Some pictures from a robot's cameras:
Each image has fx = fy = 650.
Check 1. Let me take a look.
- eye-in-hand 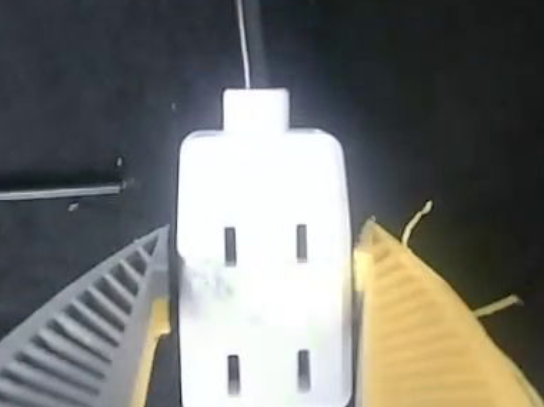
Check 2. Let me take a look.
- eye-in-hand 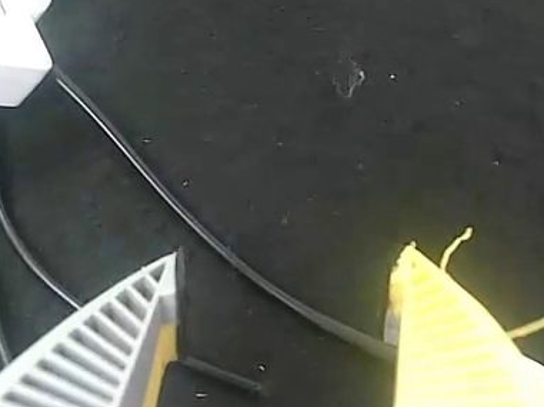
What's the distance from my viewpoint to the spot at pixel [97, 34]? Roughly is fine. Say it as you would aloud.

twenty-one centimetres

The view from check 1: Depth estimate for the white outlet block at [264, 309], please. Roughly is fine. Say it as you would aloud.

twelve centimetres

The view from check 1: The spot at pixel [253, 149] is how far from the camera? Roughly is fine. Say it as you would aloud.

twelve centimetres

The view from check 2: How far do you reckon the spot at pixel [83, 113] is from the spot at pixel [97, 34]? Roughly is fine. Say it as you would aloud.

three centimetres

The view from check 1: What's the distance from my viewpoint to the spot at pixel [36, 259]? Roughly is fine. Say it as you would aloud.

seventeen centimetres

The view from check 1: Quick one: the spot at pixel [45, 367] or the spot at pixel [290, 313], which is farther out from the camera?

the spot at pixel [290, 313]

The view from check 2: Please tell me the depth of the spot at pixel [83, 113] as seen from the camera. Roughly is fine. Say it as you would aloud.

nineteen centimetres

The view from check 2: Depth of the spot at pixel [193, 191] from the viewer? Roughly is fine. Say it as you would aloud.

nineteen centimetres

